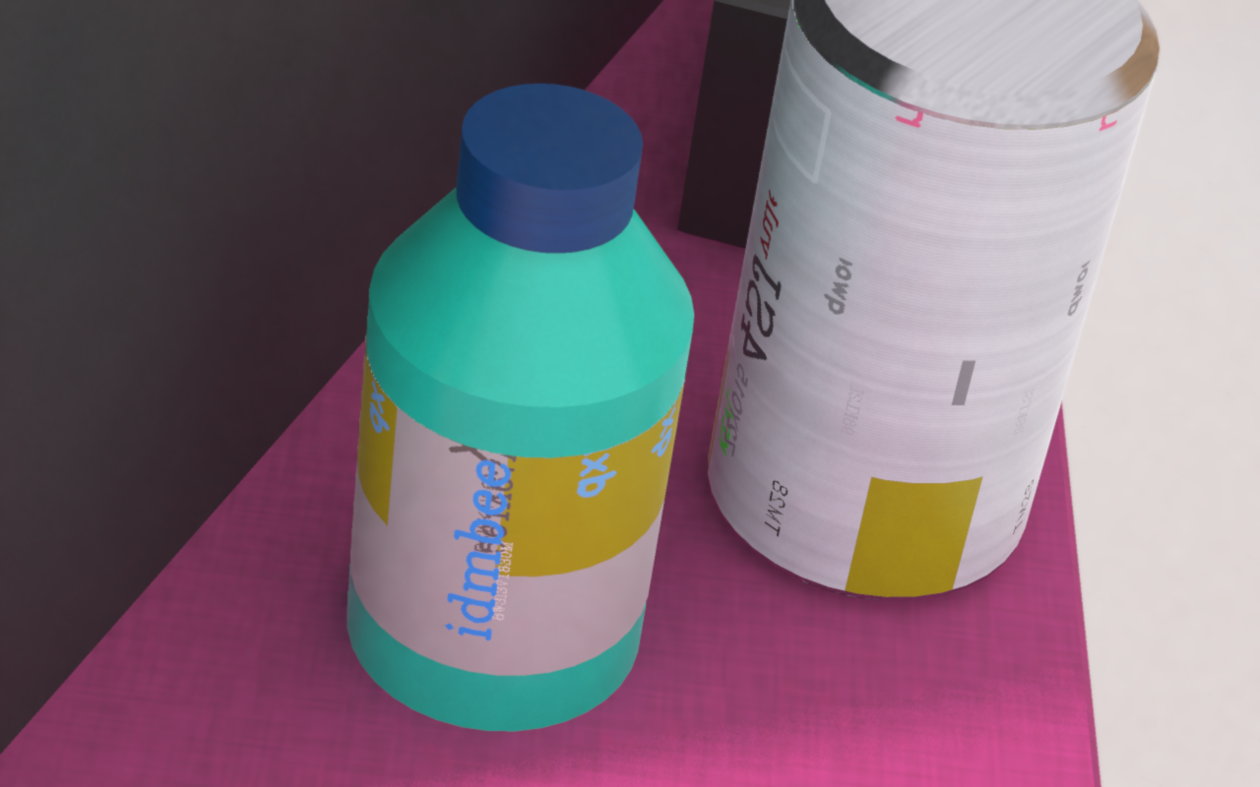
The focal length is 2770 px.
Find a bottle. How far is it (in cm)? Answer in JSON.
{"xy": [517, 423], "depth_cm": 46.1}
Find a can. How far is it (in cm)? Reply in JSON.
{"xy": [920, 279], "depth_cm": 49.1}
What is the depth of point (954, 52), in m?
0.476
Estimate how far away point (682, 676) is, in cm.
52.6
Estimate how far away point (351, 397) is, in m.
0.575
